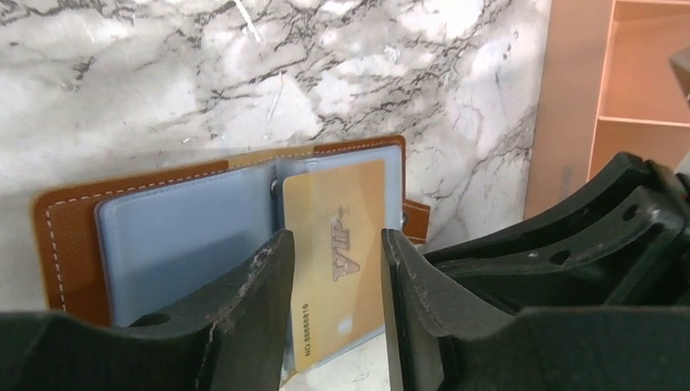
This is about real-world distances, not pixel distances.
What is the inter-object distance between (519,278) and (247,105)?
0.140m

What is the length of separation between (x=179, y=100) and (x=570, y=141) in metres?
0.263

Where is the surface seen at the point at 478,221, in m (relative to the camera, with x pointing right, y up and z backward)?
(0.090, -0.017, -0.282)

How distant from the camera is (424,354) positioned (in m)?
0.067

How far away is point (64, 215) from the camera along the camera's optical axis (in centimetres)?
12.1

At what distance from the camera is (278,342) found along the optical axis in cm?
11.4

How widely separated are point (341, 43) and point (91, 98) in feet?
0.327

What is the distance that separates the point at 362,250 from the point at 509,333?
0.157 m

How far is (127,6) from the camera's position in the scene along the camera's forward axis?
0.422 feet

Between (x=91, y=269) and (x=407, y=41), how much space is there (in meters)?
0.167

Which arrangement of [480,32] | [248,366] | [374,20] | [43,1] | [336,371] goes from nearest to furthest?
[248,366], [43,1], [374,20], [336,371], [480,32]

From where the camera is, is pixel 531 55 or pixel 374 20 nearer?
pixel 374 20

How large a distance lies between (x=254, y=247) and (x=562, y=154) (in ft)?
0.792

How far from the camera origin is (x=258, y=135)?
0.165 m

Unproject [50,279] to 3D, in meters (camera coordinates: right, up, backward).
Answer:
(-0.083, -0.024, -0.122)

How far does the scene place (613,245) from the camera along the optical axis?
6.30 inches

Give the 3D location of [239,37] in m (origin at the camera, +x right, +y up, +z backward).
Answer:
(-0.038, 0.057, -0.154)

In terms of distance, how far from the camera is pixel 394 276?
0.112 m

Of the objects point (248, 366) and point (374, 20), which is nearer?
point (248, 366)

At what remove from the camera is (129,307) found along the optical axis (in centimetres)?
12.9

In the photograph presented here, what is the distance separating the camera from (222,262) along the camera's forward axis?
14.9 centimetres

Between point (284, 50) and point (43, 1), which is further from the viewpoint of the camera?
point (284, 50)

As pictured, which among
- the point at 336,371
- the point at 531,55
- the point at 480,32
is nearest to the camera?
the point at 336,371
